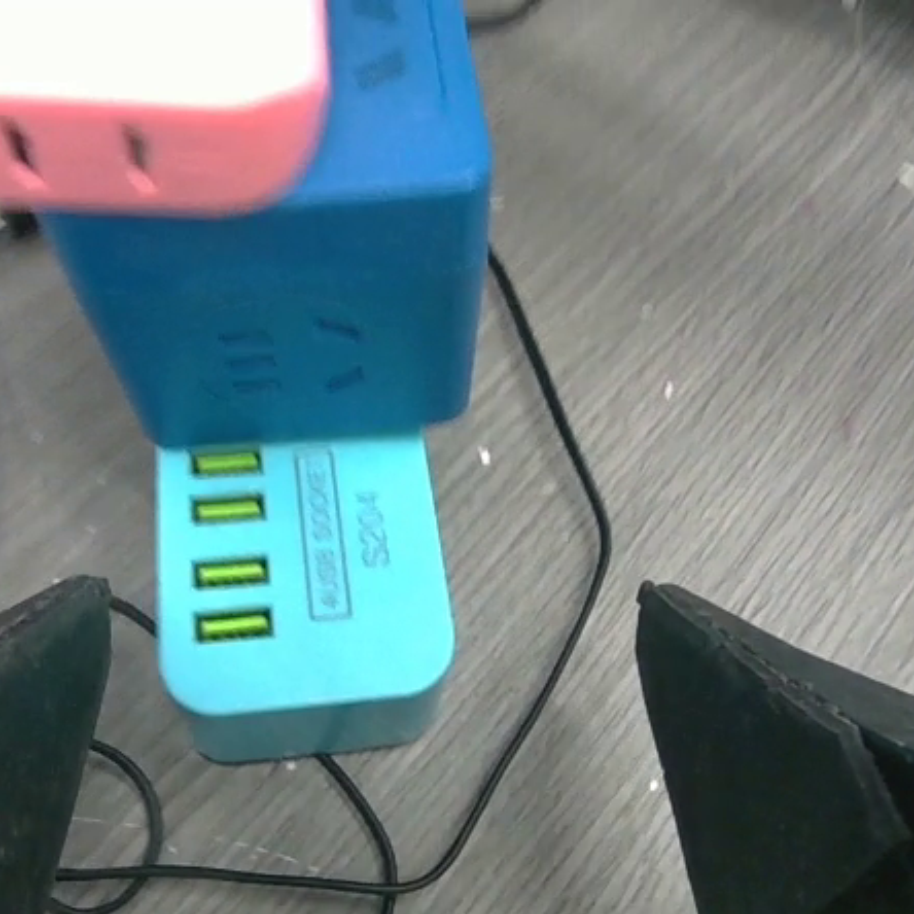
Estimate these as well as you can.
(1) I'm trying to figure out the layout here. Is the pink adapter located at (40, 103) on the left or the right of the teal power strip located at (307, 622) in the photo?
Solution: left
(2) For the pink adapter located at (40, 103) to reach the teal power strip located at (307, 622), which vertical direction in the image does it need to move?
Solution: down
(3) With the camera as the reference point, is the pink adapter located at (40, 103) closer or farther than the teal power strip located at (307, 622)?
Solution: closer
